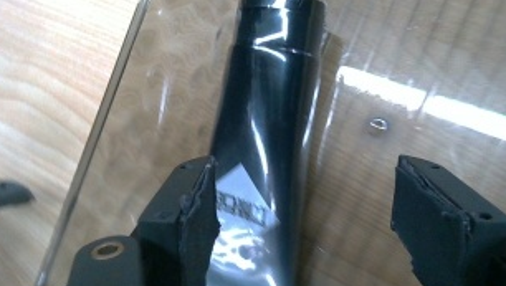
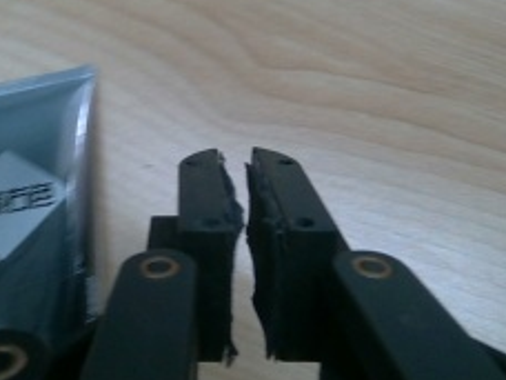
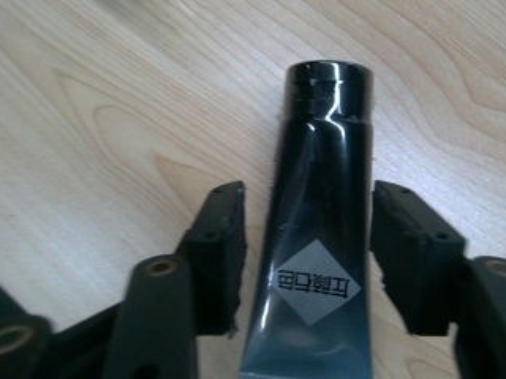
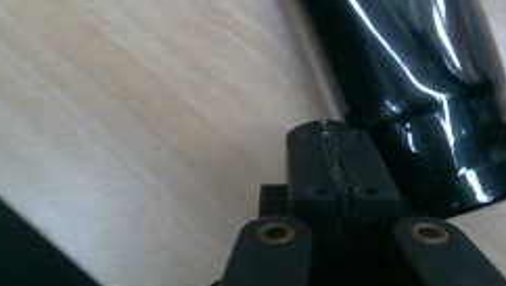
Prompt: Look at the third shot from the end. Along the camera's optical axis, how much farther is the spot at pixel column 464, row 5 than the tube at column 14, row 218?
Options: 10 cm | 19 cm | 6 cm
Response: 6 cm

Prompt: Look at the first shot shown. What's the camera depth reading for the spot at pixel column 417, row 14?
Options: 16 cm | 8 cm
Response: 16 cm

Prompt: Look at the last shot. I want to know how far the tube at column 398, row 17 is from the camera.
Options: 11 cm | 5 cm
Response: 11 cm

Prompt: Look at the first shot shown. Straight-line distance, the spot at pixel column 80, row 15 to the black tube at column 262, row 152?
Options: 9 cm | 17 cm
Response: 17 cm

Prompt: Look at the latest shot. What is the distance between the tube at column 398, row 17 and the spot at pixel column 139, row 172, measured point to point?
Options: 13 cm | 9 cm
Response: 9 cm

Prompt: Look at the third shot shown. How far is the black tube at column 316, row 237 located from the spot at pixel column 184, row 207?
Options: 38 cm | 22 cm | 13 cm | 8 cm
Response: 8 cm

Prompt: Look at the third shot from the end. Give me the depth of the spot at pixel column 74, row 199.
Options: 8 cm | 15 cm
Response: 15 cm

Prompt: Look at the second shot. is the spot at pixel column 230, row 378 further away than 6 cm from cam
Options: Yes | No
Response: Yes

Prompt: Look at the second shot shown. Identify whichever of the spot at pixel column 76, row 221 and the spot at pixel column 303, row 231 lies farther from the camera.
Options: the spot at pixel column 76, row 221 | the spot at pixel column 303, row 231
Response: the spot at pixel column 76, row 221

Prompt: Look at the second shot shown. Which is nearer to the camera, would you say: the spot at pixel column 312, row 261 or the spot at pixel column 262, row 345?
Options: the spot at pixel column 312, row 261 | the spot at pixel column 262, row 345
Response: the spot at pixel column 312, row 261

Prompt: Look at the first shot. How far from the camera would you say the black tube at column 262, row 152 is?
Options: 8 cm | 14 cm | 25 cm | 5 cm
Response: 14 cm

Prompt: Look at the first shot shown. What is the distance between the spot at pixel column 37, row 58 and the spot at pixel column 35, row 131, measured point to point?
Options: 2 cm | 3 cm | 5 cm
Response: 5 cm

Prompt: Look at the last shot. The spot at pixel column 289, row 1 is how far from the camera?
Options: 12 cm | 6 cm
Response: 12 cm

